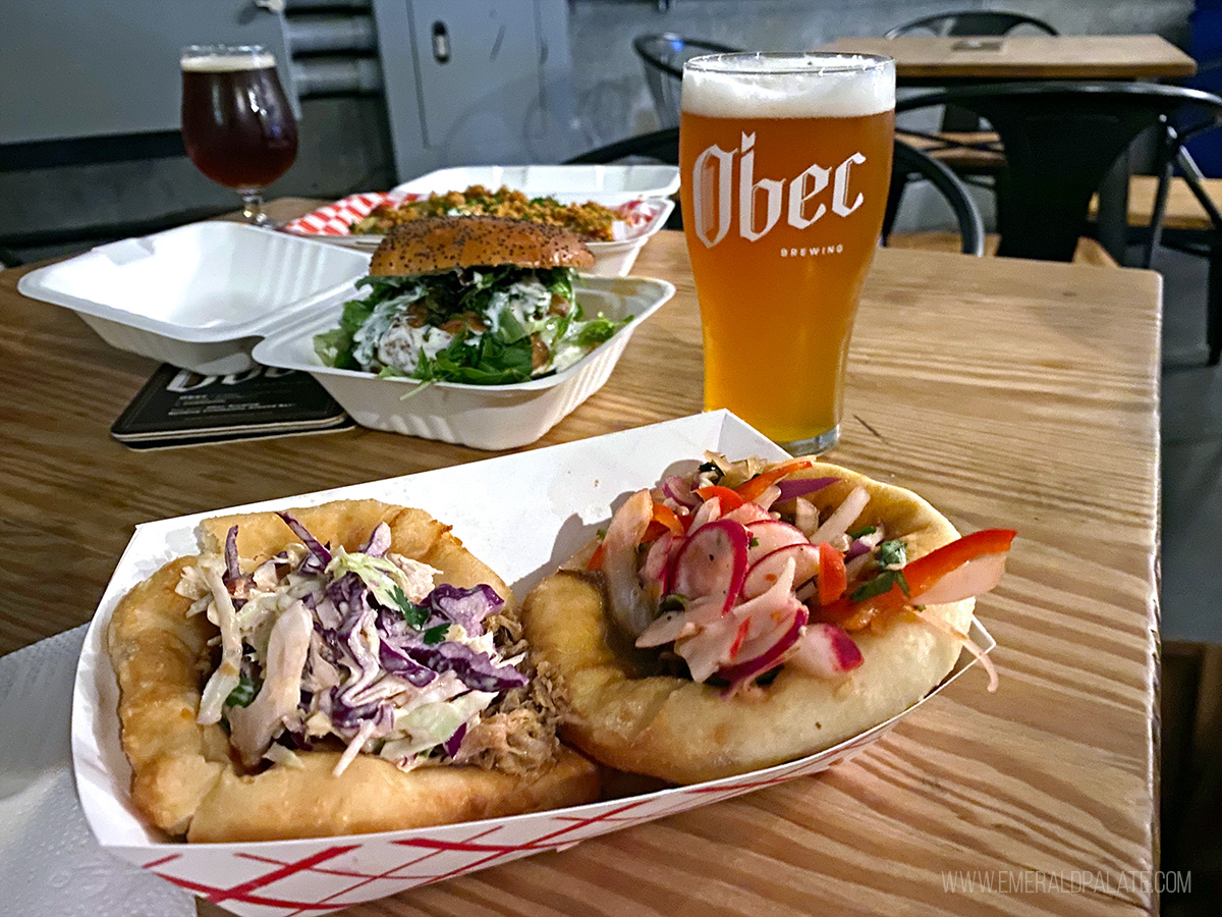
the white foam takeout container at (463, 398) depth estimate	486 mm
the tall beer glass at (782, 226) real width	77 mm
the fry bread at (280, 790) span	131 mm
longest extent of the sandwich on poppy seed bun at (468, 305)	139 mm
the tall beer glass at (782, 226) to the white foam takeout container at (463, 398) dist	145 mm
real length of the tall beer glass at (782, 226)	150 mm
